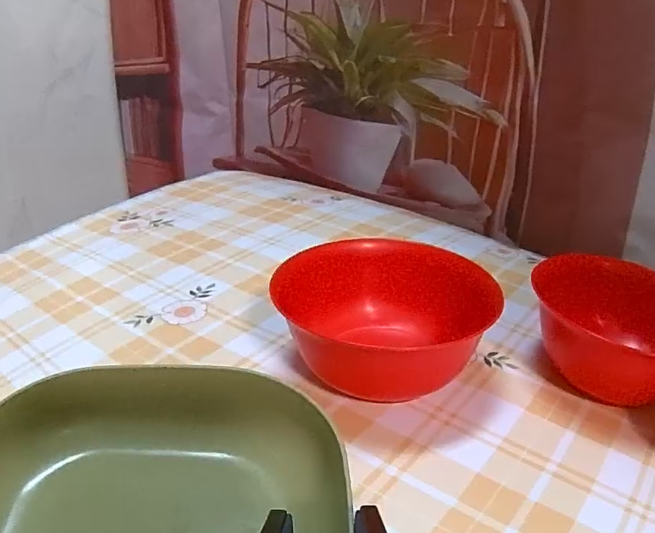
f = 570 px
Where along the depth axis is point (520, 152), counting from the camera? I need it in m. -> Approximately 0.545 m.
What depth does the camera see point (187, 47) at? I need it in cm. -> Approximately 79.7 cm.
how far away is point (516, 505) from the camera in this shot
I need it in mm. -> Approximately 220 mm.
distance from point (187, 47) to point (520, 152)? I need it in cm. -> Approximately 51.8 cm.
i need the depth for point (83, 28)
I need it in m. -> Approximately 0.959 m.
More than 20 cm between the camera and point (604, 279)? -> Yes.
